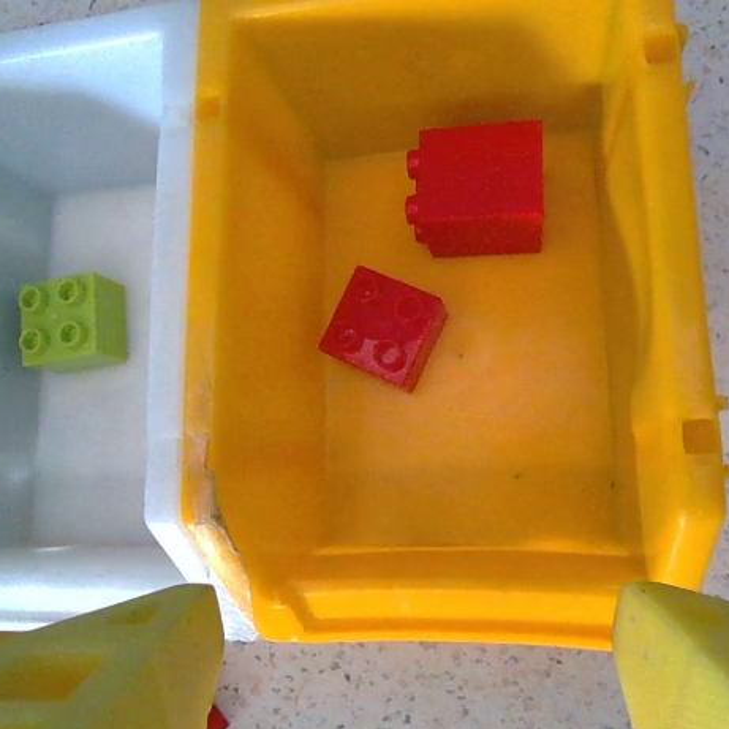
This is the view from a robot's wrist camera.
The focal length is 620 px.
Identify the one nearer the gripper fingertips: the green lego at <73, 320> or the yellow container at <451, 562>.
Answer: It's the yellow container.
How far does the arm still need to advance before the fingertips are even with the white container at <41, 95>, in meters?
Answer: Estimated 0.144 m.
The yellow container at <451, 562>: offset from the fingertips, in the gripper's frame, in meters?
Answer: Move the gripper 0.011 m right, 0.051 m down and 0.068 m forward.
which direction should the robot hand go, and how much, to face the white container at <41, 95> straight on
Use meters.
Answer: Correction is 0.117 m left and 0.069 m up.
